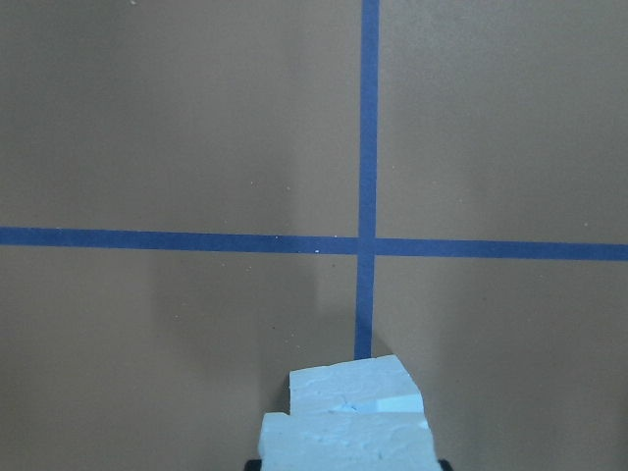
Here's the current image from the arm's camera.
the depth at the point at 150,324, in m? Looks like 0.255 m.
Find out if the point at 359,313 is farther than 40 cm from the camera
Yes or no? no
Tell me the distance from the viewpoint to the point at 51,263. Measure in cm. The depth is 25.0 cm.
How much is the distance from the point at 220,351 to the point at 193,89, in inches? Roughly 5.8 in.
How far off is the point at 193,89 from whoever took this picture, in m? That's 0.250 m.
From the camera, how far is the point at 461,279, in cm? Estimated at 26.6 cm.
